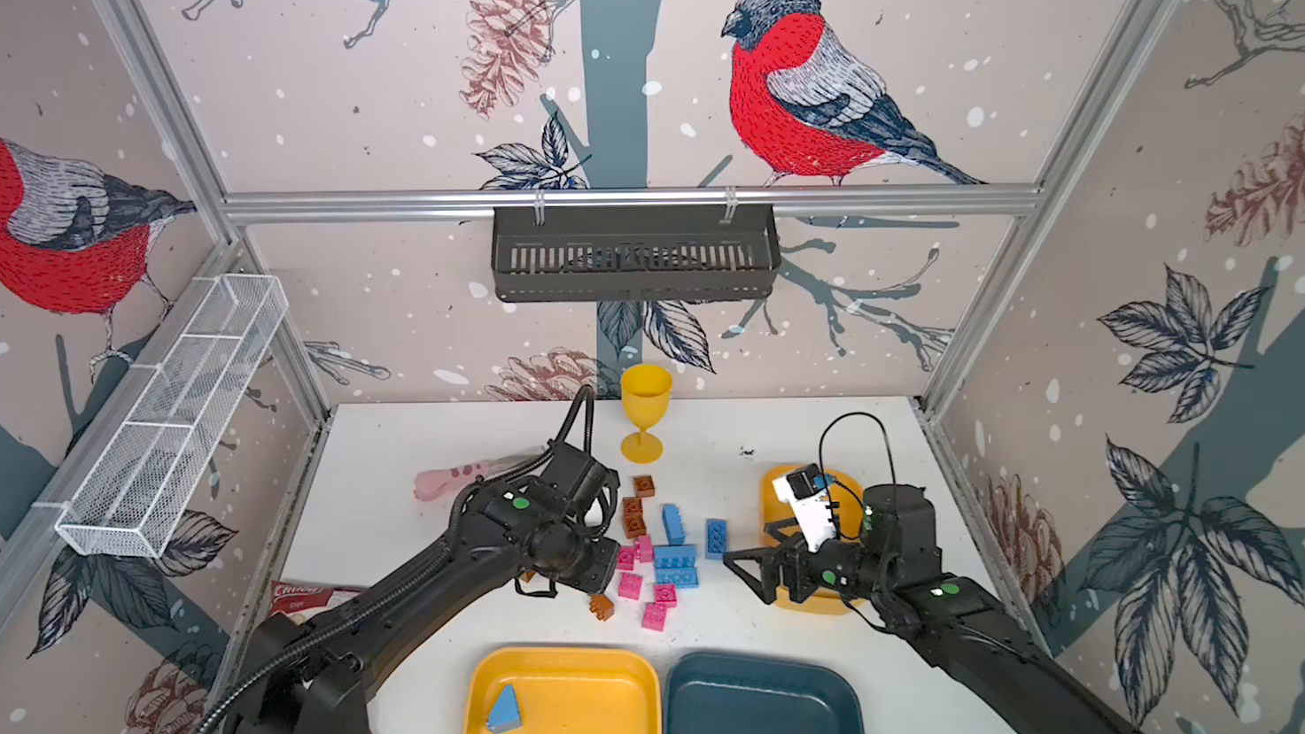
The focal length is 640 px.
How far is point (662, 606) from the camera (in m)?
0.951
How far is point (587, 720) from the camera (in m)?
0.853
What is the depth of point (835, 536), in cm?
76.4
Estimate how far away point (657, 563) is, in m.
1.005
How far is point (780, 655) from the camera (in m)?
0.934
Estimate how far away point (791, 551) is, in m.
0.713
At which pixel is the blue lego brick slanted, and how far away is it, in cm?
(505, 715), 84.4 cm
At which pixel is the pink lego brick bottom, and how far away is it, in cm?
(653, 618), 94.3 cm
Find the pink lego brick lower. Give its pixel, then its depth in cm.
(630, 585), 97.6 cm
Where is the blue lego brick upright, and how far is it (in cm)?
(674, 521), 105.6 cm
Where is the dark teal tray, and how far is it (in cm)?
(748, 726), 84.6 cm
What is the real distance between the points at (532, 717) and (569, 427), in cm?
41.9
